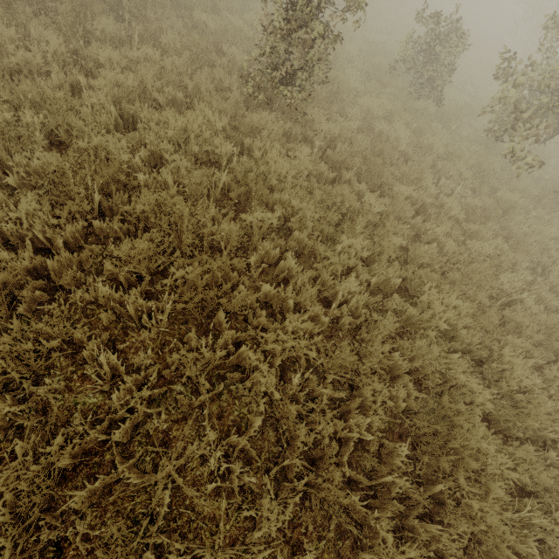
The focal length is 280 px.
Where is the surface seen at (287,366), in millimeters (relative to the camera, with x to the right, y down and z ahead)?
(94, 987, 3176)

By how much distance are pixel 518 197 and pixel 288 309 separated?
253 inches

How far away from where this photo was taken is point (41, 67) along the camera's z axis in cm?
432

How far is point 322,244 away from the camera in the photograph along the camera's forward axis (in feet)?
13.8

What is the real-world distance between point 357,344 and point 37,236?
372 centimetres

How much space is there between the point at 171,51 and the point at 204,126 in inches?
100

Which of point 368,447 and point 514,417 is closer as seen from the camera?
point 368,447

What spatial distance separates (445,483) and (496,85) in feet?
60.1

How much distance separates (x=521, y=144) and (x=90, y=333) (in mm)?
8040

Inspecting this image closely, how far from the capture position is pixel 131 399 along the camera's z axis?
2.34 meters

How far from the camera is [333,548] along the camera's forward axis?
2.41 m

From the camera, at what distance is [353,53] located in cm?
913

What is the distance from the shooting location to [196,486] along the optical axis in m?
2.35

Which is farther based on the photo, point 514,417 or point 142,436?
point 514,417

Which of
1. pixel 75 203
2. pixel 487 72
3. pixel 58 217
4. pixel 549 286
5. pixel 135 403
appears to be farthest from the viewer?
pixel 487 72

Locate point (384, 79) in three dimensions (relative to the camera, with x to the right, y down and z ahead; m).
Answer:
(3.18, -6.05, 8.44)

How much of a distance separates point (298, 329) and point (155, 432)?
1682 millimetres

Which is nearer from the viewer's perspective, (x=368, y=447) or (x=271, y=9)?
(x=368, y=447)

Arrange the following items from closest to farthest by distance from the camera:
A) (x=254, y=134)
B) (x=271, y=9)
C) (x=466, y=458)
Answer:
(x=466, y=458)
(x=254, y=134)
(x=271, y=9)

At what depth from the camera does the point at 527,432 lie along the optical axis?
3326mm

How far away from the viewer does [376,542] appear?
2.28m

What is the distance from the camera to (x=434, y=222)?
520cm

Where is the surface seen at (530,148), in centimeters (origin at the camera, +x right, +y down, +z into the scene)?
(827, -433, 920)
